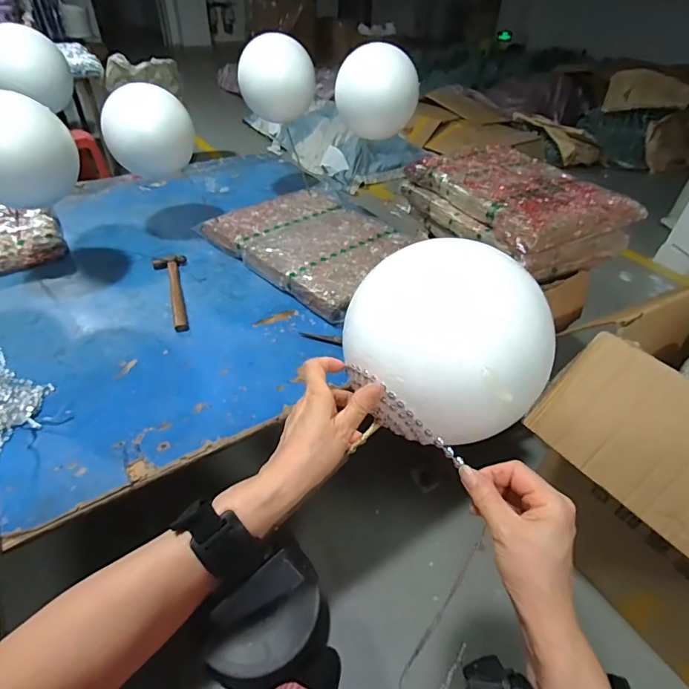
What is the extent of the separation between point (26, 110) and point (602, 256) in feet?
4.348

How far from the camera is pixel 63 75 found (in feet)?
3.919

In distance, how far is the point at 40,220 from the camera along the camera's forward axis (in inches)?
43.72

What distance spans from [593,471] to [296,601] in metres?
0.717

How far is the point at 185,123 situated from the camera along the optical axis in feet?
3.474

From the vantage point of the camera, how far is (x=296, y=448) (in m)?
0.337

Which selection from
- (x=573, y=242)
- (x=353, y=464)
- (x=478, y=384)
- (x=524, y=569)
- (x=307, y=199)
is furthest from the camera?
(x=353, y=464)

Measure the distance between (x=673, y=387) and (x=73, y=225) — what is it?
1515 mm

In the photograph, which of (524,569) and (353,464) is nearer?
(524,569)

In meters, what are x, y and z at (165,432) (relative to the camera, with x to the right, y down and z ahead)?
(-0.278, 0.136, 0.674)

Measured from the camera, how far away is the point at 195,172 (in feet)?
5.151

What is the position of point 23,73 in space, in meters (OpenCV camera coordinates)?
(-0.805, -0.678, 1.091)

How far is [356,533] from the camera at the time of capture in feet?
4.293

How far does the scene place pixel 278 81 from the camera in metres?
1.103

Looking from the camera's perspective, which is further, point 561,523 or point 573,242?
point 573,242

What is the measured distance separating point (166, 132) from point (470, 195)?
0.773m

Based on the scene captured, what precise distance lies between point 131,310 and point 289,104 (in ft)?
2.264

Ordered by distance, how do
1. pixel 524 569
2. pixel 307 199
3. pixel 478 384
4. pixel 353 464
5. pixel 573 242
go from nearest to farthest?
pixel 524 569 < pixel 478 384 < pixel 573 242 < pixel 307 199 < pixel 353 464

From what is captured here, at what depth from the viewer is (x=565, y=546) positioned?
294mm

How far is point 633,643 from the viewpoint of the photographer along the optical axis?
3.518 feet

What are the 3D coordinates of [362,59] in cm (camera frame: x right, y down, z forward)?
(4.1, -64.4, 98.5)

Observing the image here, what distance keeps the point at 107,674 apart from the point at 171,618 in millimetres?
49

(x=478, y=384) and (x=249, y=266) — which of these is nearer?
(x=478, y=384)
